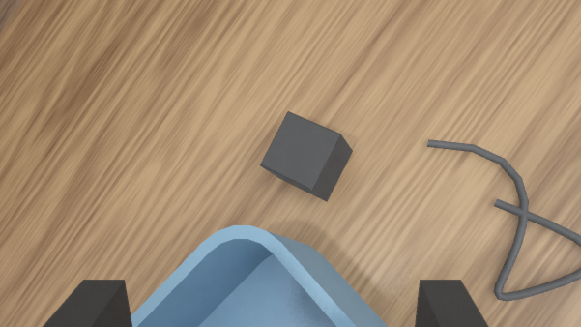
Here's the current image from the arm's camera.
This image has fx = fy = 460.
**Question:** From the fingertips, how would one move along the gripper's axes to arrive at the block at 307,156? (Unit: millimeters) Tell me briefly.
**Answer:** 10 millimetres to the right, 2 millimetres up and 155 millimetres forward.

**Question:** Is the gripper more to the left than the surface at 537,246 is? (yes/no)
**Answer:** Yes.

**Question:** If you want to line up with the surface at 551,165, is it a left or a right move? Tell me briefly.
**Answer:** I'd say right.

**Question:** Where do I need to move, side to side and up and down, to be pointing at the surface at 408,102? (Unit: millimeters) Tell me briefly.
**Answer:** Roughly 78 millimetres to the right and 28 millimetres up.

